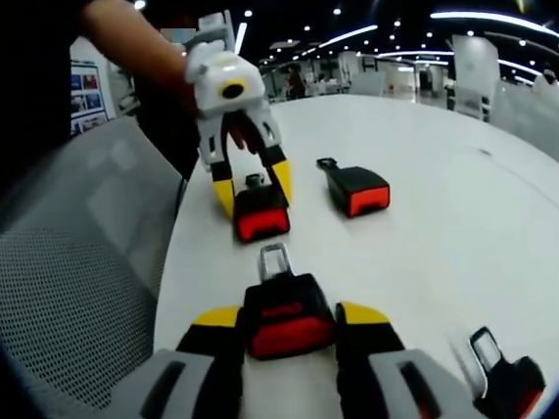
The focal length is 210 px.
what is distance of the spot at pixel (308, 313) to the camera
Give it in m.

Roughly 0.097 m.

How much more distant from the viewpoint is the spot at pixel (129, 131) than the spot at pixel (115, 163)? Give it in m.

By about 0.062 m.

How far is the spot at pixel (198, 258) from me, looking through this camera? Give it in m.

Looks like 0.186 m.

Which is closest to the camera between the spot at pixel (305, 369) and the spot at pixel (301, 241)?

Looks like the spot at pixel (305, 369).

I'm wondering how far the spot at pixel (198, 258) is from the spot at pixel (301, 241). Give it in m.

Around 0.101 m.

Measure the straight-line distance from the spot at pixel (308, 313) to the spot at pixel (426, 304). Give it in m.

About 0.084 m apart.

